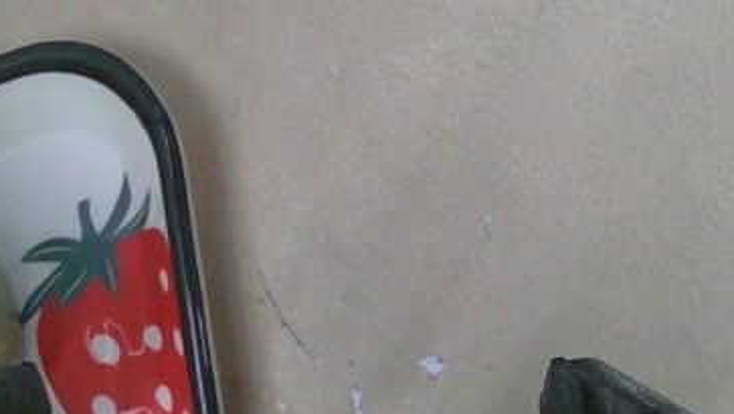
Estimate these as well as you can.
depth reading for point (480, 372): 0.211 metres
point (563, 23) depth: 0.217 metres
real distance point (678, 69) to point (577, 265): 0.052 metres
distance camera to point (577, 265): 0.208 metres
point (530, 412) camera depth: 0.206 metres
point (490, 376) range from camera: 0.210 metres
